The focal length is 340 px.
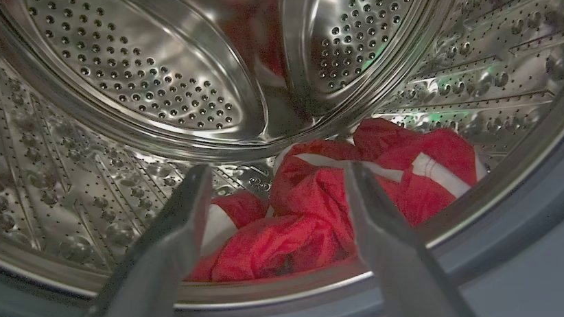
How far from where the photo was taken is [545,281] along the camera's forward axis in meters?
0.16

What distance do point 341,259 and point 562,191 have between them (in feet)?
0.50

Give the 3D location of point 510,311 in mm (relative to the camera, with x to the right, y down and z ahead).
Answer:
(117, 79, 171)

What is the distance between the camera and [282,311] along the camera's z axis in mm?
228

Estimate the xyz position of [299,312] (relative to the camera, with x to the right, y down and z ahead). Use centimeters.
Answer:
(1.2, 10.3, 22.8)

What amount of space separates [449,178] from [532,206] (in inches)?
3.30

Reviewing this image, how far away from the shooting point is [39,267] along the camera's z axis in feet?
0.55

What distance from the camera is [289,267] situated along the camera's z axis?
10.64 inches

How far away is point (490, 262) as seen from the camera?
192mm

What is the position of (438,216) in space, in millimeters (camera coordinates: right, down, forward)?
(110, 41, 239)

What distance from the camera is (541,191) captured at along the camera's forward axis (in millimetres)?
182

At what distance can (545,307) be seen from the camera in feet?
0.52

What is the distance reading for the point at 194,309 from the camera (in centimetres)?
22.0

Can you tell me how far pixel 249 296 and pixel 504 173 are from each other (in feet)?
0.60

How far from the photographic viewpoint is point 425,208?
0.27 m
